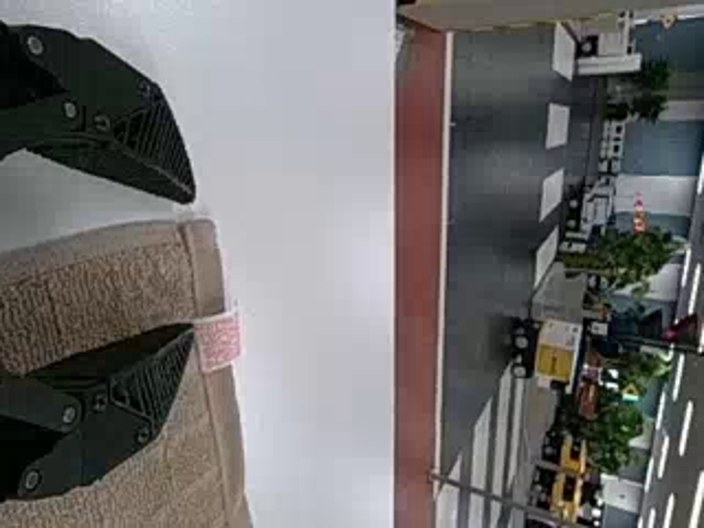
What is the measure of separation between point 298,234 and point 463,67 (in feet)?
9.929

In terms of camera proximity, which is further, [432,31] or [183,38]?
[432,31]

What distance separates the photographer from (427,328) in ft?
9.722

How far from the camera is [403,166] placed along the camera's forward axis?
2368mm

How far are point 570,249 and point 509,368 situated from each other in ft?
12.804

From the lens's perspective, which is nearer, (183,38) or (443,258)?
(183,38)

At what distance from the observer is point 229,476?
0.237 metres

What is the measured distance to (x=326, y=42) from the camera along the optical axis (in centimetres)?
27.3

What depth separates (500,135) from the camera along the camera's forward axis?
12.865ft

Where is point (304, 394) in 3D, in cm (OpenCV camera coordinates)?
(-3.0, 8.3, 30.1)

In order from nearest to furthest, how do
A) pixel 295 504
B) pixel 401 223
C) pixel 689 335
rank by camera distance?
1. pixel 295 504
2. pixel 401 223
3. pixel 689 335

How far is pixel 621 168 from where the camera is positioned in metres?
12.695

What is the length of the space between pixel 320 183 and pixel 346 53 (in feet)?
0.273

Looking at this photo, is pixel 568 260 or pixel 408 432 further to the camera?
pixel 568 260

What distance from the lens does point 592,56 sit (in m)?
7.567

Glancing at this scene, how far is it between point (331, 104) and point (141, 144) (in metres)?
0.153

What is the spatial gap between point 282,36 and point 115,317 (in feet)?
0.523

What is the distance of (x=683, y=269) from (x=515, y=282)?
8.642 meters

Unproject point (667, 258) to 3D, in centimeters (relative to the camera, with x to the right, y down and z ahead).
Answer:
(549.3, -9.5, 812.0)

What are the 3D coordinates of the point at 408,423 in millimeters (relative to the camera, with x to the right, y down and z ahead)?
(345, 977, 2912)

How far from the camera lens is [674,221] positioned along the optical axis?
12186 mm

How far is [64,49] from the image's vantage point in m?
0.129

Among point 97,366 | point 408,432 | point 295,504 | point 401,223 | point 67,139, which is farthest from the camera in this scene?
point 408,432
